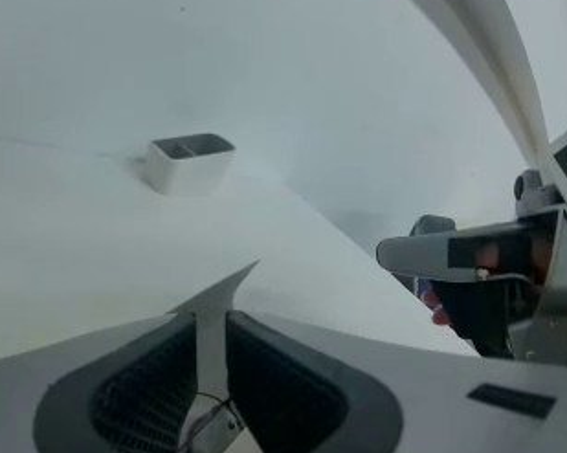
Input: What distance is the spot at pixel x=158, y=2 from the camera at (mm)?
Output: I'd say 311 millimetres.
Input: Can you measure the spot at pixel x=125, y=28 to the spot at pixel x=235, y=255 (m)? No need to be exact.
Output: approx 0.38 metres
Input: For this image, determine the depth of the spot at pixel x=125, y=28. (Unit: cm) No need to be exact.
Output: Looks like 31 centimetres.
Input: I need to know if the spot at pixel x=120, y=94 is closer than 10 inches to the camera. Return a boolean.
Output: False
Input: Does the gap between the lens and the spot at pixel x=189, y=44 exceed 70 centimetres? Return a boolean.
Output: False
